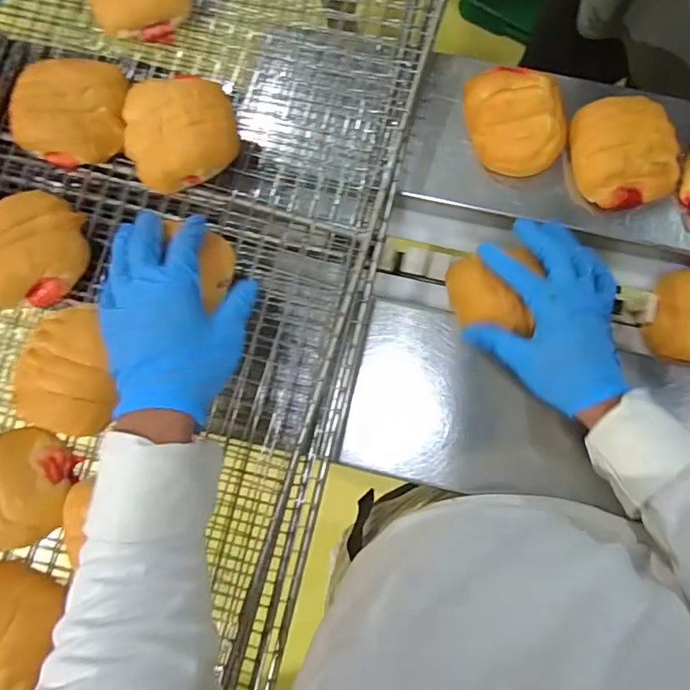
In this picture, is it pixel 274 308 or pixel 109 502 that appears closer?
pixel 109 502

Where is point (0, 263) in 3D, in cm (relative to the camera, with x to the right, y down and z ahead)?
(-27.5, -7.3, 47.1)

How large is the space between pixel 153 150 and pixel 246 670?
0.436 m

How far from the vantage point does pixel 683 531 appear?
1.112ft

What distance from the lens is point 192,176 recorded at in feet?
1.496

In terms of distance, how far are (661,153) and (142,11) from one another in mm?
476

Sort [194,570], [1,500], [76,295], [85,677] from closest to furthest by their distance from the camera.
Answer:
[85,677]
[194,570]
[1,500]
[76,295]

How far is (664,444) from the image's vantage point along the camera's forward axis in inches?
13.87

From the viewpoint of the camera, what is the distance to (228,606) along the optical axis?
469 millimetres

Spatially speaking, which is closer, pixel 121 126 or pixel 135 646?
pixel 135 646

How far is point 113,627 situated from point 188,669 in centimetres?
5.6

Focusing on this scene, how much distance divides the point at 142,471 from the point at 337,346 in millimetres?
171

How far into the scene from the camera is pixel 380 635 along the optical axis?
0.301 meters

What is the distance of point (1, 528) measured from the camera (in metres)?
0.458

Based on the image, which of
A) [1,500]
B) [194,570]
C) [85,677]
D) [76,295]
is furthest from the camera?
[76,295]

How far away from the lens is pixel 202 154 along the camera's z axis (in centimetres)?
45.1

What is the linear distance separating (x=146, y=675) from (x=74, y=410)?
8.20 inches

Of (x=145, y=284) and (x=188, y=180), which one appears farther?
(x=188, y=180)

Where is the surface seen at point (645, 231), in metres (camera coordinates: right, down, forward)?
(0.295, -0.113, 0.463)

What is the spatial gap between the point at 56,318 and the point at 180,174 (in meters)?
0.149

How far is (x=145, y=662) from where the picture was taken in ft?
1.122

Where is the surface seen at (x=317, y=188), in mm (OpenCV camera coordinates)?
(-20, -146, 471)

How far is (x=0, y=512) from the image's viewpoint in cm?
45.7
